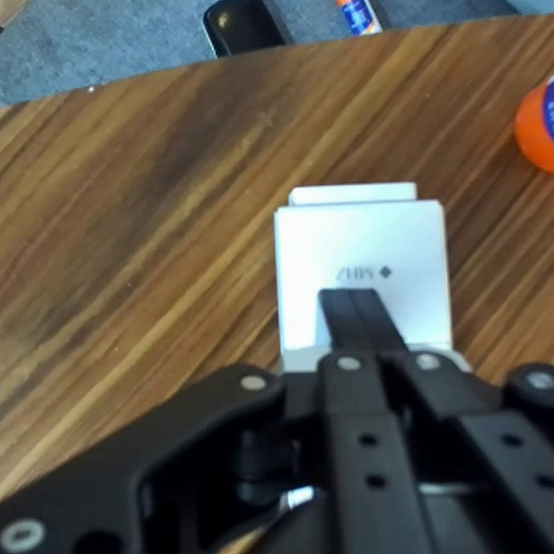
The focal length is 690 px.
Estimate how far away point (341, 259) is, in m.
0.175
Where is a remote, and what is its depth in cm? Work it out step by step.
Location: (243, 24)
Opposite edges: (206, 29), (271, 16)
Span in the image = √((271 - 206)² + (29 - 16)²) = 66 px
True span ≈ 6.3 cm
Depth = focal length · true span / span in the image = 690 · 6.3 / 66 = 65.9 cm
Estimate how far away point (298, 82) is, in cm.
19.7
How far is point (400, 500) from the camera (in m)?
0.084
